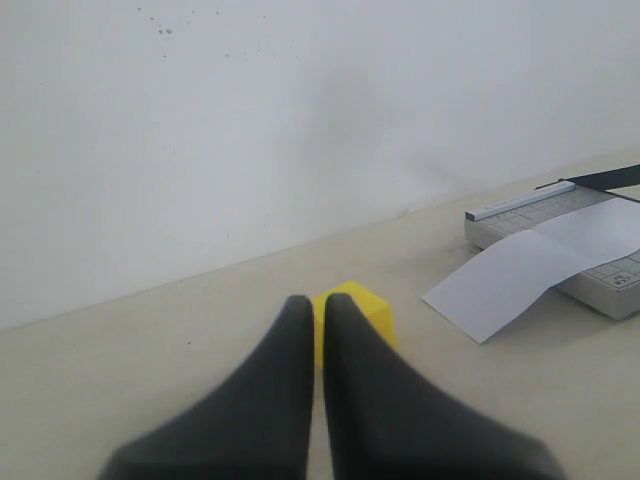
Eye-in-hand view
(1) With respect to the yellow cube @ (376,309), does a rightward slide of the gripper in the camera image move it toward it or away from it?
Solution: toward it
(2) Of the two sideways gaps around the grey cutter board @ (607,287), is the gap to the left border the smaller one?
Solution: no
